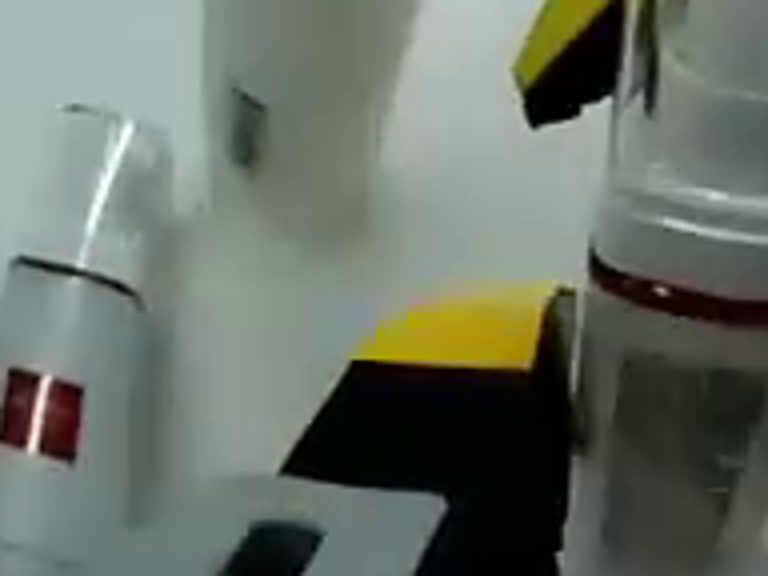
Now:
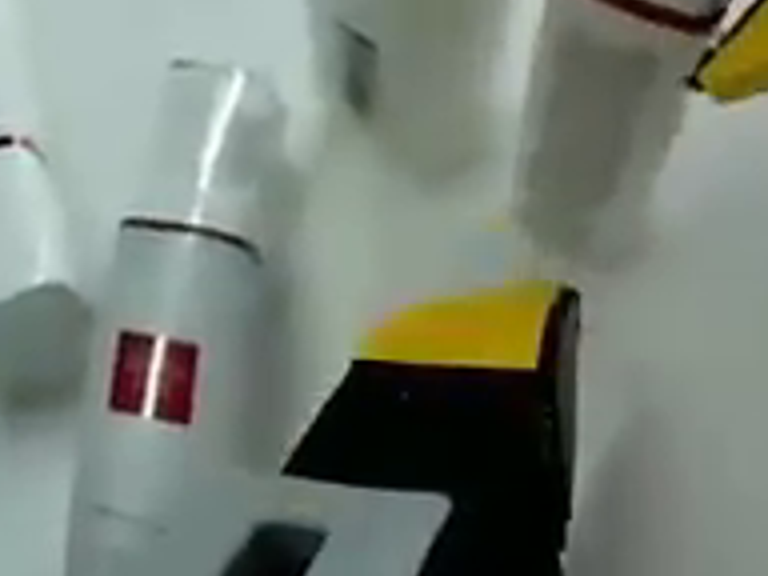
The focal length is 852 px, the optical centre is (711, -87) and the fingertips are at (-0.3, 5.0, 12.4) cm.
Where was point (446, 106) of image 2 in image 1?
[332, 170]
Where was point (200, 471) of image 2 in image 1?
[84, 508]
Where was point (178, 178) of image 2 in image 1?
[67, 220]
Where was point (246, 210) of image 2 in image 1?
[131, 257]
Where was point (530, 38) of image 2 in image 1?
[415, 117]
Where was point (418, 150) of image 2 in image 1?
[302, 210]
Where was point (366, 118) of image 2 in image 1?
[251, 176]
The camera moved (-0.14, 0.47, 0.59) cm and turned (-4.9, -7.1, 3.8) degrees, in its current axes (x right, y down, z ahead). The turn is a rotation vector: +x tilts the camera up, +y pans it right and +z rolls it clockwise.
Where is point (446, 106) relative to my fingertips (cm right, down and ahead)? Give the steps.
Match in image 1: (332, 170)
Lens distortion: too large to triangulate
Depth by eye ≈ 16.8 cm
Right of the camera ≈ -5.5 cm
Down from the camera ≈ 4.0 cm
From the fingertips = (right, down, depth) − fingertips = (-5.5, 4.0, 16.8) − (-0.3, 5.0, 12.4) = (-5.2, -1.0, 4.4) cm
Between the fingers? no
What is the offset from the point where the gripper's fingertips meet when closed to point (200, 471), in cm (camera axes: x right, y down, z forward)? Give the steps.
Match in image 1: (84, 508)
Lens distortion: too large to triangulate
Depth by eye ≈ 9.4 cm
Right of the camera ≈ -8.0 cm
Down from the camera ≈ 8.8 cm
From the fingertips = (right, down, depth) − fingertips = (-8.0, 8.8, 9.4) − (-0.3, 5.0, 12.4) = (-7.7, 3.8, -3.0) cm
Between the fingers? no
